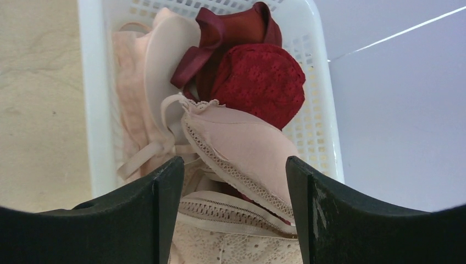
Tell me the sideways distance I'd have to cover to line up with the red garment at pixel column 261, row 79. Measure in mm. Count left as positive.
-27
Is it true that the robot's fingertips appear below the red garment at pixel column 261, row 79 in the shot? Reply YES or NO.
YES.
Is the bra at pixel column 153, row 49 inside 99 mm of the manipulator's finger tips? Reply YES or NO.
NO.
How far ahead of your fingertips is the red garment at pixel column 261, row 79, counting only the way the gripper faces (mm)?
122
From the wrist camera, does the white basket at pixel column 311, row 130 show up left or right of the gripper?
right
